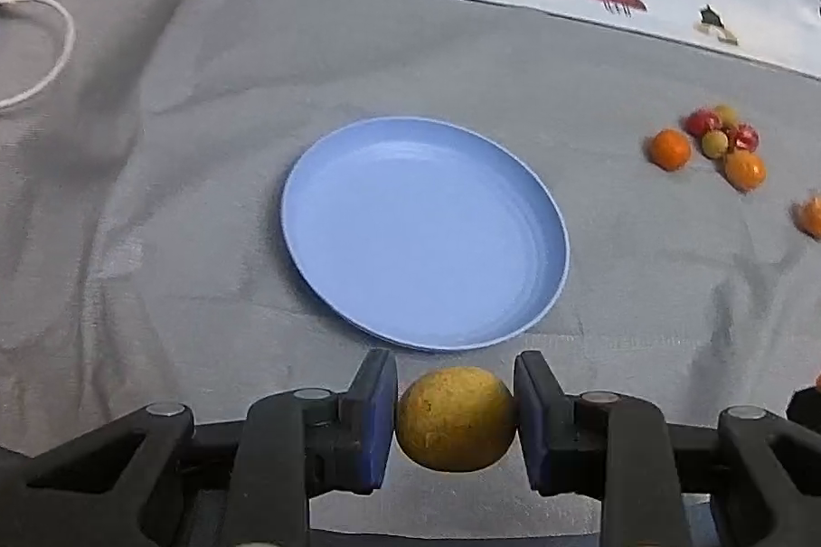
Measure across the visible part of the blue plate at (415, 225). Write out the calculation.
Physical span ≈ 19.9 cm
Edge pixels: (285, 188), (565, 281)
Span in pixels = √((565 - 285)² + (281 - 188)²) = 295 px
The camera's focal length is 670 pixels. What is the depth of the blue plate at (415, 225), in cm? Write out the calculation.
Distance = focal length × physical span / span in pixels = 670 × 19.9 / 295 = 45.2 cm
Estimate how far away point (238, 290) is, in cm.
40.2
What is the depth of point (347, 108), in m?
0.530
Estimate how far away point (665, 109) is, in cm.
64.4
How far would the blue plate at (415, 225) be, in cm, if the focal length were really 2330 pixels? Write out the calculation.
Distance = focal length × physical span / span in pixels = 2330 × 19.9 / 295 = 157.2 cm
